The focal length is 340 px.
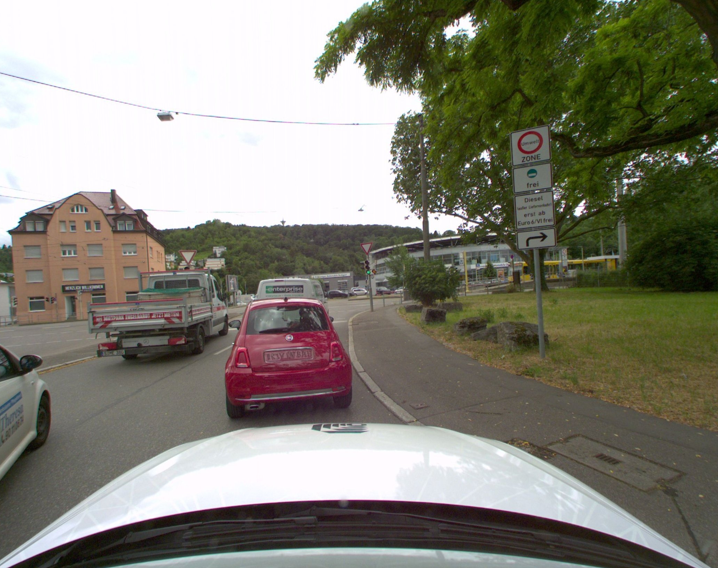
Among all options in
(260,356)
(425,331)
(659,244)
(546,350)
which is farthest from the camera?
(659,244)

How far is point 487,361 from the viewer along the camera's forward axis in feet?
20.8

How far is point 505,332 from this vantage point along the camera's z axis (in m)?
6.87

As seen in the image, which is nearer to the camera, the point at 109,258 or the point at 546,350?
the point at 546,350

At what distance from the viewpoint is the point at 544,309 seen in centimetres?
1285

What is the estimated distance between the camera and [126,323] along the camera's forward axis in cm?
707

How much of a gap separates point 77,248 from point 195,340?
4819 centimetres

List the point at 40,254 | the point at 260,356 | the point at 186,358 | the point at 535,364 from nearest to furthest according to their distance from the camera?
the point at 260,356 → the point at 535,364 → the point at 186,358 → the point at 40,254

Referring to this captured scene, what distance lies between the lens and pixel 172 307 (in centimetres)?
909

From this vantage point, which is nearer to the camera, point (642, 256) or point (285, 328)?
point (285, 328)

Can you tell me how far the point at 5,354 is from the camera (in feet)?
9.35

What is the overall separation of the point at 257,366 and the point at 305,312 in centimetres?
144

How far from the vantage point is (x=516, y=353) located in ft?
21.0

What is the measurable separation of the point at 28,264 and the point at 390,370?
55.5 m

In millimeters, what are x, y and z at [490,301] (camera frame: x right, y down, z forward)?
(7259, 994, 19414)

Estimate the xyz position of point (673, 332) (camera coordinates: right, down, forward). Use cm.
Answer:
(624, 98, 719)

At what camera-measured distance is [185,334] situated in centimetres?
887

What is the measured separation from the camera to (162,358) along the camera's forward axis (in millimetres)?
8190

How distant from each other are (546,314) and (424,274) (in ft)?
23.7

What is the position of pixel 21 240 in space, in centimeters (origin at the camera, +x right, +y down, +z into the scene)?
(-4358, -554, 4036)

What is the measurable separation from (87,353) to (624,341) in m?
13.0

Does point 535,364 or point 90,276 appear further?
point 90,276

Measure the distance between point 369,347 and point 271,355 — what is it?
4570 mm
